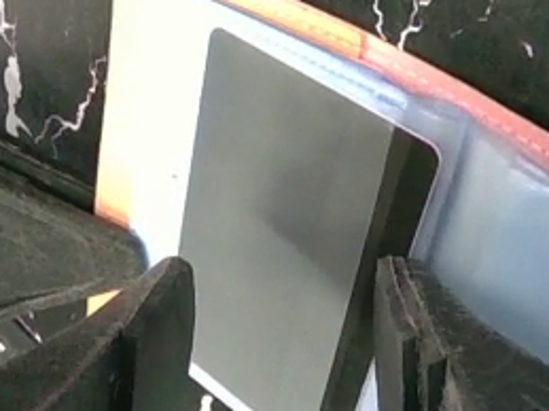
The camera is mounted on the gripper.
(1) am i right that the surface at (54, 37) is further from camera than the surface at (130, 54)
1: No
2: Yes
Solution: 2
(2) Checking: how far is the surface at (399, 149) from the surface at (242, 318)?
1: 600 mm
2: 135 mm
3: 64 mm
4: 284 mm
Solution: 3
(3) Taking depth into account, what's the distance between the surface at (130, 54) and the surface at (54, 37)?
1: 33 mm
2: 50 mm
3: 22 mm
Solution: 2
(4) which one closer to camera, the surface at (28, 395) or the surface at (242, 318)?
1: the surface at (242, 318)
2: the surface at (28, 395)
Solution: 2
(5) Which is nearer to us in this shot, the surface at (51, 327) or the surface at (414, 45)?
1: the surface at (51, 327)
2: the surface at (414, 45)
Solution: 2
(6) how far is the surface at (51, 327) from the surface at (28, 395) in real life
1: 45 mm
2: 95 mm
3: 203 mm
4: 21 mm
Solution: 3
